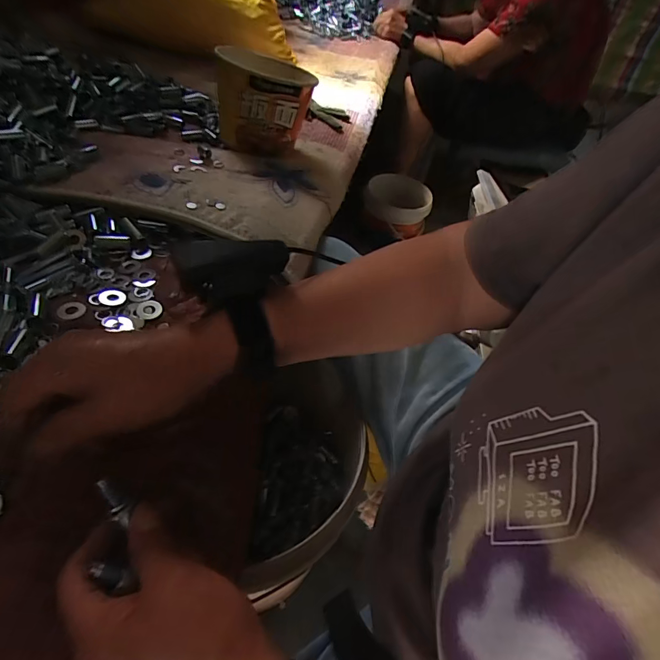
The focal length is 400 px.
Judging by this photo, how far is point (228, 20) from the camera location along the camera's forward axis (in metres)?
0.85

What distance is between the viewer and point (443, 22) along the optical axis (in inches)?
46.15

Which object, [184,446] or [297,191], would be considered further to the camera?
[297,191]

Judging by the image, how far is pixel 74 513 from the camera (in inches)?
9.62

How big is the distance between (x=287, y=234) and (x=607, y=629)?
40.8 centimetres

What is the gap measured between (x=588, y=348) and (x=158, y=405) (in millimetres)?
228

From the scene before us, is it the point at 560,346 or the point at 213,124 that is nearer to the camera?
the point at 560,346

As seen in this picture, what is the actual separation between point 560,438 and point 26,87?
709mm

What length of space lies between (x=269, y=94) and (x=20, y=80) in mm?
321

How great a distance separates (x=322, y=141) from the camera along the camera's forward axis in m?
0.68

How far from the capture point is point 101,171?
485mm

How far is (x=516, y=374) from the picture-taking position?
0.757ft

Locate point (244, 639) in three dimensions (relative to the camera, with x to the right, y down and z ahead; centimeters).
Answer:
(-4.0, 14.6, 19.1)

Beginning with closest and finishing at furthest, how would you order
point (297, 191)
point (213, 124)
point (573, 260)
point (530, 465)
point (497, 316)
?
point (530, 465) < point (573, 260) < point (497, 316) < point (297, 191) < point (213, 124)

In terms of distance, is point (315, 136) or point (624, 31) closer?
point (315, 136)

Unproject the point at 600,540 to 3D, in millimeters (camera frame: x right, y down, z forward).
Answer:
(99, 77, 148)

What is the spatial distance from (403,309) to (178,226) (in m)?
0.28

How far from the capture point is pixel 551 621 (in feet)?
0.50

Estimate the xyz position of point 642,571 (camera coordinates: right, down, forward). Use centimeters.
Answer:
(10.7, 8.2, 13.8)

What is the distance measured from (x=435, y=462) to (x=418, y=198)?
108.8 cm

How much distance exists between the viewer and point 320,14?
124.7cm

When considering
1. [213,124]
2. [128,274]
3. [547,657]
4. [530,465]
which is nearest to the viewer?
[547,657]

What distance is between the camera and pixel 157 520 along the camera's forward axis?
0.24 metres
